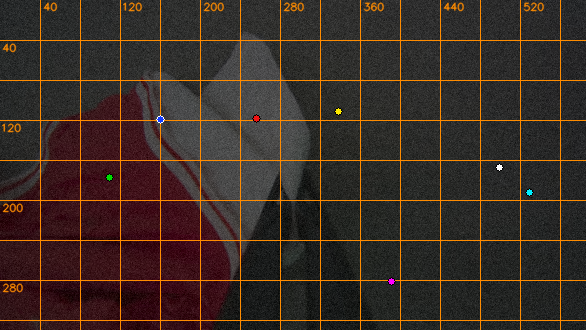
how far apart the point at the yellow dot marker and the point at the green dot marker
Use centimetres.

16.0

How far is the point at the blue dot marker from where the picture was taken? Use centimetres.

14.4

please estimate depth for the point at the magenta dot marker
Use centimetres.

12.9

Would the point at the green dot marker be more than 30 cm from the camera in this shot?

No

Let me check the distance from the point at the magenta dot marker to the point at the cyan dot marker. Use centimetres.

10.4

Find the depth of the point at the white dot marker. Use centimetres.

13.5

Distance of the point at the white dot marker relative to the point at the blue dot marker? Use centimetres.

21.8

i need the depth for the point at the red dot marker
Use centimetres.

15.2

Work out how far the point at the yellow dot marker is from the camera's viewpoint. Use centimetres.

14.8

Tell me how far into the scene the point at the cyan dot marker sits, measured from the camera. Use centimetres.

13.1

